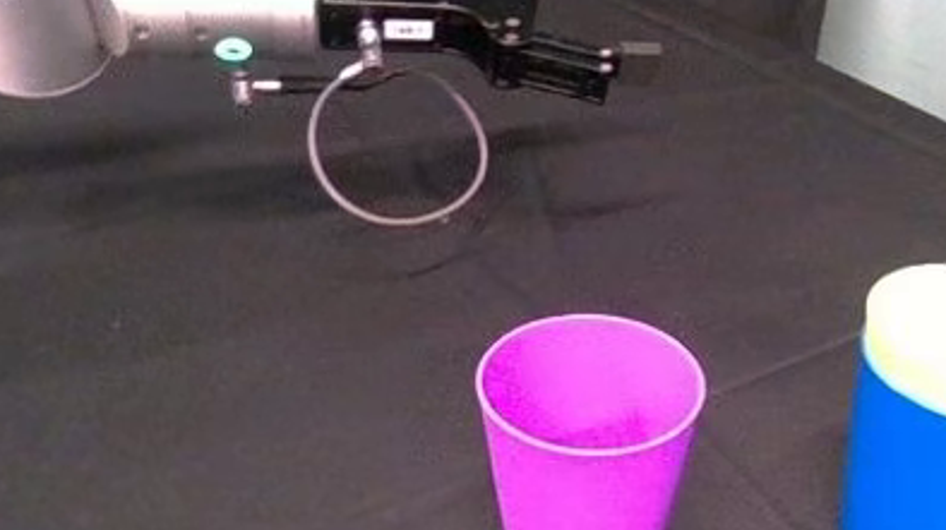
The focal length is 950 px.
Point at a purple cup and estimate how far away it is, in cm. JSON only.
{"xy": [589, 396], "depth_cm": 30.4}
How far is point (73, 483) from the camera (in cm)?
33.7
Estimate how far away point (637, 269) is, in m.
0.469
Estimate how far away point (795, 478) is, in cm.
35.3
